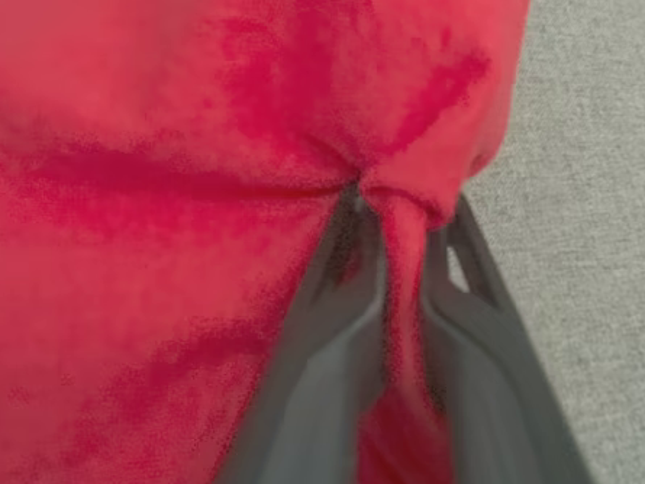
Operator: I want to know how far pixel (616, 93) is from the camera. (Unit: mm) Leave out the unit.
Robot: 208
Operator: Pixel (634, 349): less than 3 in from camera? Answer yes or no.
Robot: no
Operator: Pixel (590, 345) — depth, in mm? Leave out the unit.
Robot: 174
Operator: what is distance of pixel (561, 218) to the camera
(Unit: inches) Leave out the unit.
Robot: 7.3
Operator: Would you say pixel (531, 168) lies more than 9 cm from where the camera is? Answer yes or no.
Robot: yes
